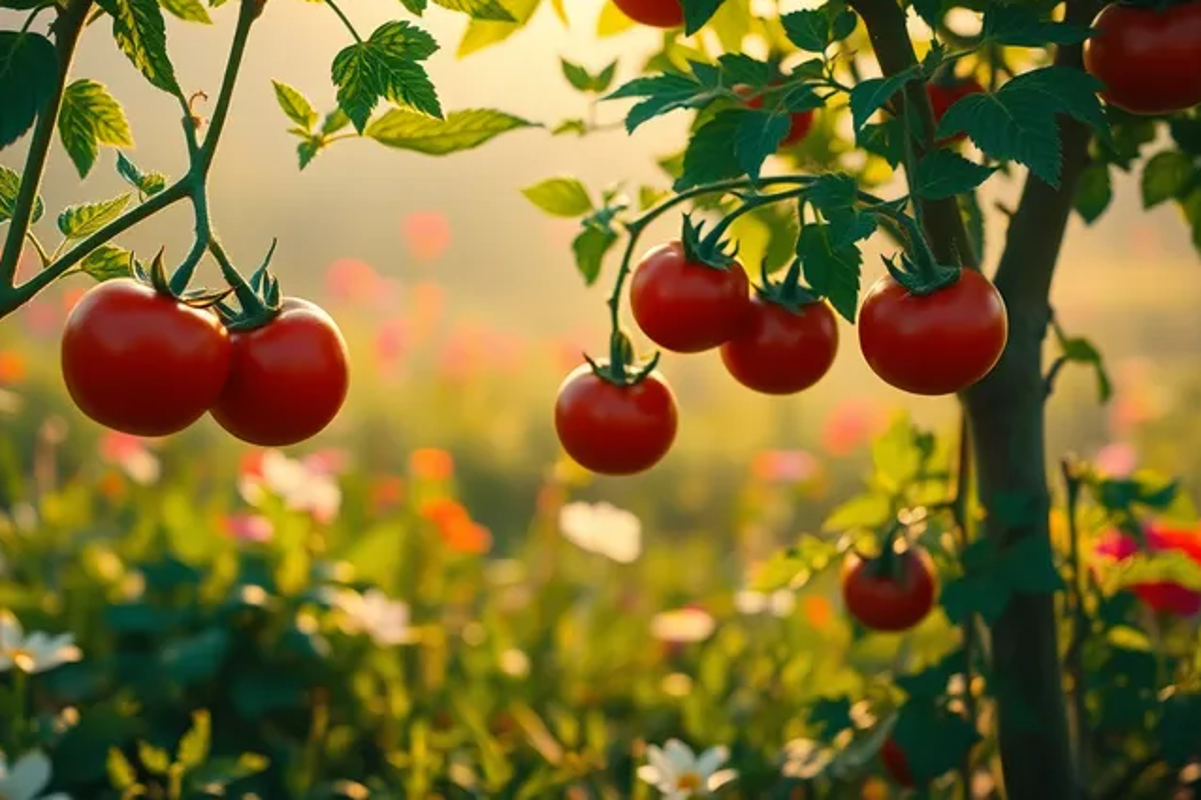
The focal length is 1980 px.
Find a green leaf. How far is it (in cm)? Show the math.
Location: (1028, 117)
Edge pixels: (938, 138), (1098, 100)
Size in the image = √((1098 − 938)² + (138 − 100)²) = 164 px
True size ≈ 6.7 cm
Depth = focal length × true size / size in the image = 1980 × 6.7 / 164 = 80.9 cm
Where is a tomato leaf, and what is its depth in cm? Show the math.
Location: (443, 130)
Edge pixels: (366, 134), (537, 125)
Size in the image = √((537 − 366)² + (134 − 125)²) = 171 px
True size ≈ 7.8 cm
Depth = focal length × true size / size in the image = 1980 × 7.8 / 171 = 90.3 cm
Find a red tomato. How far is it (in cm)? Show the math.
Location: (142, 358)
Edge pixels: (63, 330), (223, 386)
Size in the image = √((223 − 63)² + (386 − 330)²) = 170 px
True size ≈ 6.7 cm
Depth = focal length × true size / size in the image = 1980 × 6.7 / 170 = 78.0 cm
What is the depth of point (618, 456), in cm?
98.4
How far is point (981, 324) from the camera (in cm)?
85.1
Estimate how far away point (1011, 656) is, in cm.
110.1
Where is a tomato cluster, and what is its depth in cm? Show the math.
Location: (202, 366)
Edge pixels: (63, 347), (345, 384)
Size in the image = √((345 − 63)² + (384 − 347)²) = 284 px
True size ≈ 11.4 cm
Depth = focal length × true size / size in the image = 1980 × 11.4 / 284 = 79.5 cm
